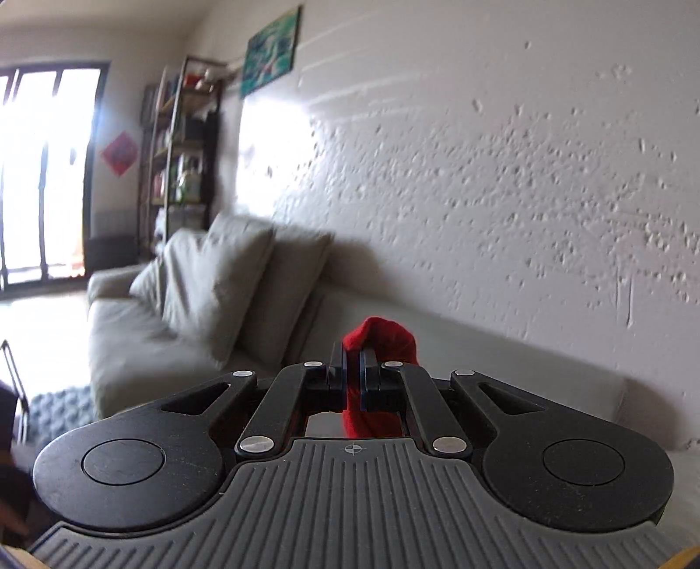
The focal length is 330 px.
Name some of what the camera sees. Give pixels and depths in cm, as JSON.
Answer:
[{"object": "textured wall", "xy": [502, 174], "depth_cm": 67.5}]

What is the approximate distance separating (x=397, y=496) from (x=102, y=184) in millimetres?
3454

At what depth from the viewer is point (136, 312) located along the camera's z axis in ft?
3.840

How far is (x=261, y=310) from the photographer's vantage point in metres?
0.965

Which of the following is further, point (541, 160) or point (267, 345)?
point (267, 345)

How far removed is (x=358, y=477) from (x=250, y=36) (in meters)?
2.051

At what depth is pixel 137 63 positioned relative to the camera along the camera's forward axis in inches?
87.01

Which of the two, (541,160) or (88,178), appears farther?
(88,178)

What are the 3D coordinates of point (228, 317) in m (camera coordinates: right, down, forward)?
(-0.388, 0.118, 0.909)

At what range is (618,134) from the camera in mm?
468

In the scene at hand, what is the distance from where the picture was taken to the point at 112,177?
235.3 centimetres

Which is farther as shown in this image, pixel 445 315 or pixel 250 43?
pixel 250 43

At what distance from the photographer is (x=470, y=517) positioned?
0.038 meters

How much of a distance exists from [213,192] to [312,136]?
959 millimetres

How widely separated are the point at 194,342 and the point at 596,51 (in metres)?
1.348

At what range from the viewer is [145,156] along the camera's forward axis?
2.430 m

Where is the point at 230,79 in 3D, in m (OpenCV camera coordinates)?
(-0.766, -1.173, 1.568)

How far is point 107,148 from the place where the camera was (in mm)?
2260
